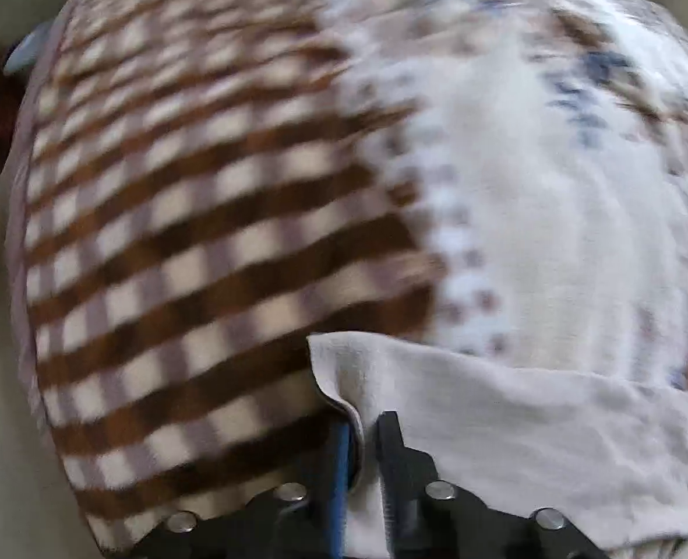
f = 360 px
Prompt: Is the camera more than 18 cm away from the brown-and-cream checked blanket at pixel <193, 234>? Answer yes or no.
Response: no

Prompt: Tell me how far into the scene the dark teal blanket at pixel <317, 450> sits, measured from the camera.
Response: not in the image

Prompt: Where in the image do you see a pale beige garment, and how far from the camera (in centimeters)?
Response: <561, 433>, 11.9 cm

